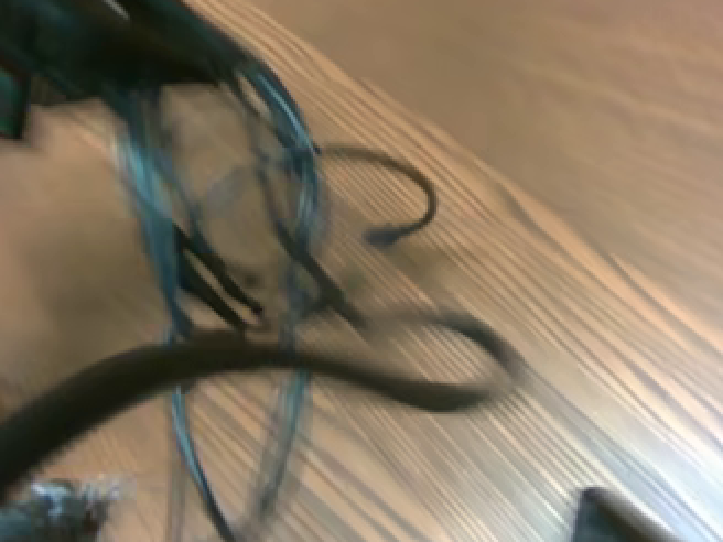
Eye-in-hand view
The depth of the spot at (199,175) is 52.3 centimetres.
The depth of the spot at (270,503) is 39.6 centimetres.
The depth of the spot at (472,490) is 35.7 centimetres.
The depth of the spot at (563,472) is 34.4 centimetres.
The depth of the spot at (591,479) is 33.8 centimetres.
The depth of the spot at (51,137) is 61.6 centimetres.
